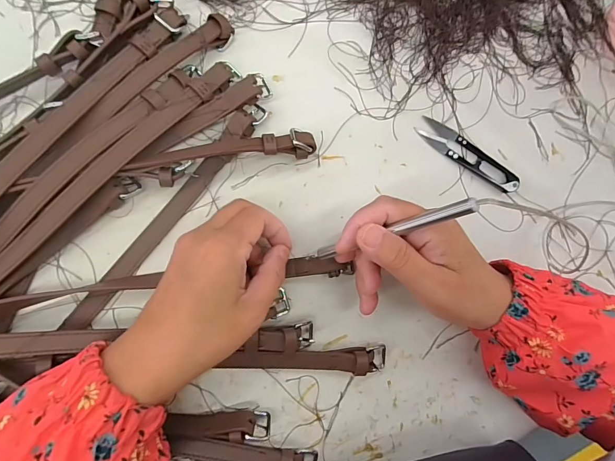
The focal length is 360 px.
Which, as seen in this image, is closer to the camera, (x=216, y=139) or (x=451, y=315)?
(x=451, y=315)

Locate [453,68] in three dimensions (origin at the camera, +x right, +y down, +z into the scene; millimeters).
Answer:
(135, -149, 326)

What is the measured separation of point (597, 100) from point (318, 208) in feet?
0.928

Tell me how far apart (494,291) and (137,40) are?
1.076 ft

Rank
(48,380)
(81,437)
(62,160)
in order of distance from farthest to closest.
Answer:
1. (62,160)
2. (48,380)
3. (81,437)

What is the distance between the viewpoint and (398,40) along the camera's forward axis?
328 mm

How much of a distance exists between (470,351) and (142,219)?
0.959 ft

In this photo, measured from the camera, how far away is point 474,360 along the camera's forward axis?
0.301 metres

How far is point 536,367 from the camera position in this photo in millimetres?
236

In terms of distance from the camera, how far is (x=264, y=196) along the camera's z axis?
31.0cm

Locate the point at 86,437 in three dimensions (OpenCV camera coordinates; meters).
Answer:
(-0.116, 0.109, 0.201)

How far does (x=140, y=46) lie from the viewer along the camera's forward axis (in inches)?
11.62

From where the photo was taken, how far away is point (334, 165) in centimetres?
31.6

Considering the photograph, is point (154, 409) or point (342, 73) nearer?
point (154, 409)

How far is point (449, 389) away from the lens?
0.297 m

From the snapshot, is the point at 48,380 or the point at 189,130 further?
the point at 189,130

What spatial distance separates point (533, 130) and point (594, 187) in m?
0.077

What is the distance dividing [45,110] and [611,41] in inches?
19.60

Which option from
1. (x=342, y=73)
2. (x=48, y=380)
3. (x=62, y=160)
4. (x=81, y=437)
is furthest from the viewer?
(x=342, y=73)

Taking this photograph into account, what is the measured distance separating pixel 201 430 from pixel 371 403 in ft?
0.428

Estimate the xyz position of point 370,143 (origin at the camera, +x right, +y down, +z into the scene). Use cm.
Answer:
(5.7, -7.8, 32.1)

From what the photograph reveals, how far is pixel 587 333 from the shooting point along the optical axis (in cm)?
22.7

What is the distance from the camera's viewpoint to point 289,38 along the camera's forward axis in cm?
32.4
